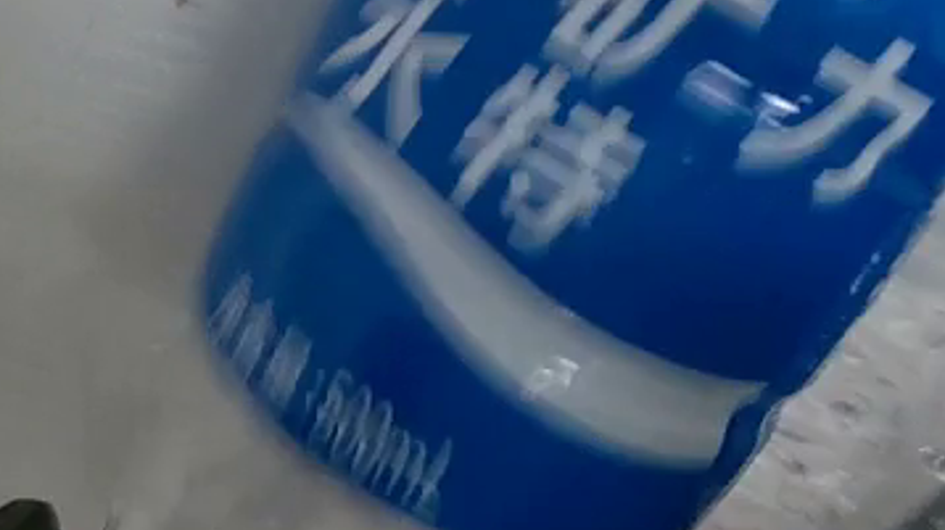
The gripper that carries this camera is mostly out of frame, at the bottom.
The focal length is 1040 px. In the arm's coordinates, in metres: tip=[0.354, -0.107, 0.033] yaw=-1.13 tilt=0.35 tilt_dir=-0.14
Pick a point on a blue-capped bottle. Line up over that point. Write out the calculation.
Blue-capped bottle: pixel (677, 32)
Where the gripper would land: (303, 449)
Gap right in the image ≈ 0.026 m
Gap up in the image ≈ 0.075 m
Image right, in the arm's axes = (cos(yaw), sin(yaw)) = (cos(-1.13), sin(-1.13)) = (0.427, -0.904)
Image up, in the arm's axes = (-sin(yaw), cos(yaw)) = (0.904, 0.427)
Move = gap right × image right + gap up × image up = 0.026 × (0.427, -0.904) + 0.075 × (0.904, 0.427) = (0.079, 0.009) m
Target = tip + move = (0.354, -0.107) + (0.079, 0.009) = (0.433, -0.098) m
Length of the move = √(0.079² + 0.009²) = 0.080 m
Lined up already (within 0.02 m)? 0.080 ≥ 0.02, so no
